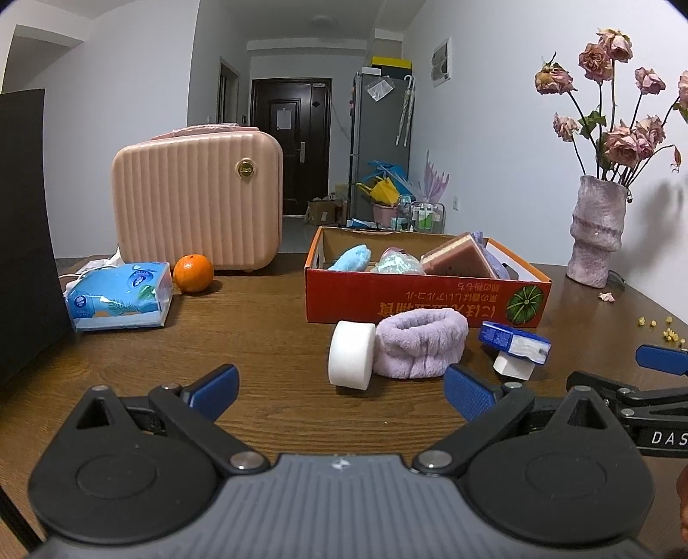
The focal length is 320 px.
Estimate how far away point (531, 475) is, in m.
0.048
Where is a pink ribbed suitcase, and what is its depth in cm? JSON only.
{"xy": [201, 189], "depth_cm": 45.4}
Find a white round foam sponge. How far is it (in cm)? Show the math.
Pixel: (352, 348)
Edge pixels: (347, 387), (355, 322)
Apparent size = √((355 - 347)² + (387 - 322)²) = 65 px
Actual size ≈ 5.5 cm
Distance from the camera = focal length · actual size / apparent size = 320 · 5.5 / 65 = 27.1 cm
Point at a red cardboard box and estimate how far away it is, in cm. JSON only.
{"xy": [335, 296], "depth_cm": 37.2}
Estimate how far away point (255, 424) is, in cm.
23.4
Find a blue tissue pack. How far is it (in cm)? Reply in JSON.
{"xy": [127, 296], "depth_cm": 32.6}
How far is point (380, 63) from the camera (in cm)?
257.8
